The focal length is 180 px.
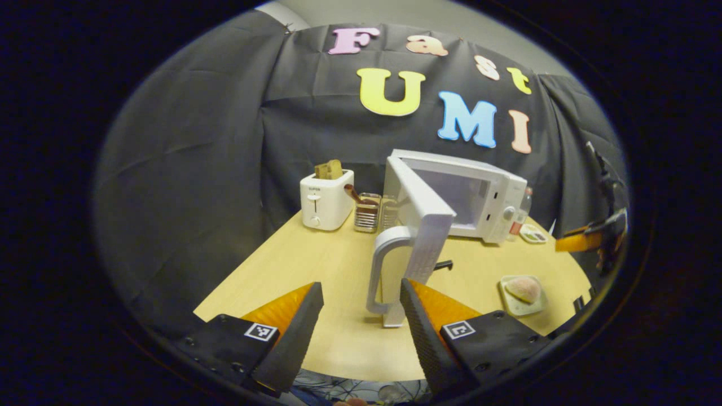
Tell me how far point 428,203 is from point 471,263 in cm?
41.1

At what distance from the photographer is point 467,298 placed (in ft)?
0.993

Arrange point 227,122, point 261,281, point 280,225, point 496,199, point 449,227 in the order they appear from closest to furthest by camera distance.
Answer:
point 449,227, point 261,281, point 496,199, point 227,122, point 280,225

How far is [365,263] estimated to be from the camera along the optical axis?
0.438 meters

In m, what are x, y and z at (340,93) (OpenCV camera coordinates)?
(-0.106, -0.631, 0.713)

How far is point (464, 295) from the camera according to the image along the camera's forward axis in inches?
12.29

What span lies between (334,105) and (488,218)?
0.855 m

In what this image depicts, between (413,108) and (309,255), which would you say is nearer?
(309,255)

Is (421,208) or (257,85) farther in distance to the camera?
(257,85)

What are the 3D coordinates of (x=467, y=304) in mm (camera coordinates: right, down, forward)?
(226, 239, 287)

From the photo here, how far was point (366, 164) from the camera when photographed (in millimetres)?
872

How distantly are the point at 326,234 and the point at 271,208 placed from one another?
1.996ft

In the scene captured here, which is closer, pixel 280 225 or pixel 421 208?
pixel 421 208

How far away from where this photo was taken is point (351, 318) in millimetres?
272

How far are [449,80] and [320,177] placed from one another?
90.1 centimetres

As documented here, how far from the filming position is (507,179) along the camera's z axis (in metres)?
0.400

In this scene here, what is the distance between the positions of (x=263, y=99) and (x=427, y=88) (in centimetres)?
87.0

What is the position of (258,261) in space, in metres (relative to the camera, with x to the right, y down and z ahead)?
(-0.269, 0.160, 0.388)

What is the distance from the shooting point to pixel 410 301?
0.355 feet

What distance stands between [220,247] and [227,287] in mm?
458

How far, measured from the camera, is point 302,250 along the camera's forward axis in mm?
463

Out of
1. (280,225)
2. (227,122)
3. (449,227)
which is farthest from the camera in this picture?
(280,225)

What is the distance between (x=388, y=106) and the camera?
2.462 feet
